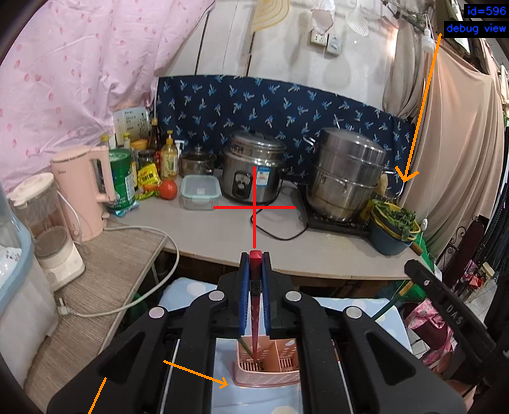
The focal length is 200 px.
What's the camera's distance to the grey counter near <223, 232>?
Approx. 61.2 cm.
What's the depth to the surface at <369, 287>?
Approx. 73.9 cm.
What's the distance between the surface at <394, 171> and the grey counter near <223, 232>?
Approx. 90.2 cm.
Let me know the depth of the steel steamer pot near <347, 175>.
Approx. 60.7 cm.
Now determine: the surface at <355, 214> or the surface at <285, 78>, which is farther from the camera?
The surface at <285, 78>.
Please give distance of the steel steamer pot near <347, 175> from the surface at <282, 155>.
Approx. 27.3 cm.
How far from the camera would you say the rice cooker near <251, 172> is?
Approx. 70.6 cm.
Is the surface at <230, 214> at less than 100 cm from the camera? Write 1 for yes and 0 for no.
1
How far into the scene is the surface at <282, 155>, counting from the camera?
Approx. 76.1 cm.
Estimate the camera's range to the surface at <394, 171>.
Approx. 82.7 cm.
